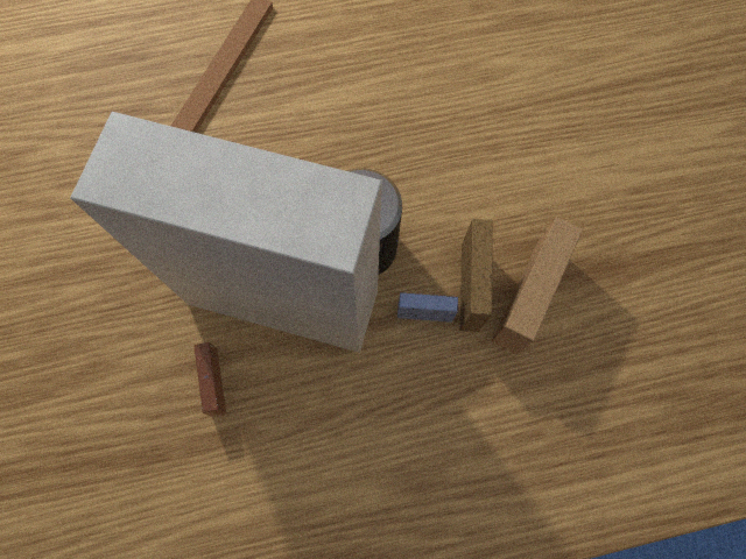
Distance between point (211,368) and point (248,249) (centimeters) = 22.8
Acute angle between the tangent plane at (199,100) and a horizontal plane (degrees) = 0
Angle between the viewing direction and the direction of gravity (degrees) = 18
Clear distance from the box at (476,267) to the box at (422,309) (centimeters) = 0.8
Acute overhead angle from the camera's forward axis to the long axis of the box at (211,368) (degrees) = 13
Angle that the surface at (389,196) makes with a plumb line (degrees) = 88
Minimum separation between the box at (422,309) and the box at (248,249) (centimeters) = 2.4
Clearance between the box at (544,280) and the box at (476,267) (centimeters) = 1.5
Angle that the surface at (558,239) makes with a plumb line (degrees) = 90
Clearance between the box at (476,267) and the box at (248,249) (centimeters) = 8.6
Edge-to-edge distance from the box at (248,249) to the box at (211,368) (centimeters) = 3.5
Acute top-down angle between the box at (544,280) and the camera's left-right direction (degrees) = 63
